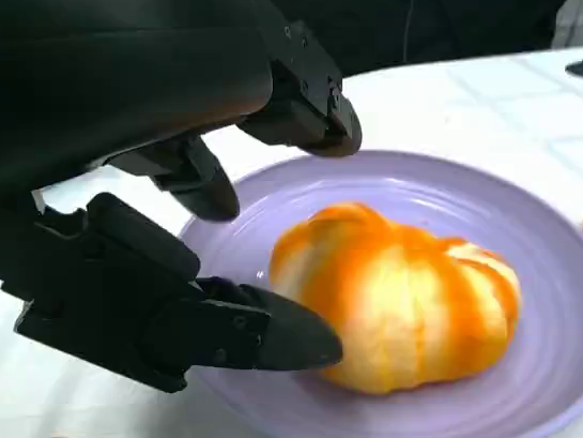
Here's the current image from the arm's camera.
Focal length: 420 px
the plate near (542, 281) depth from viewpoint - 20 centimeters
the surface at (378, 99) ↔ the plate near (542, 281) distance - 27 centimeters
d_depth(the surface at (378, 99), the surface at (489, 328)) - 28 centimeters
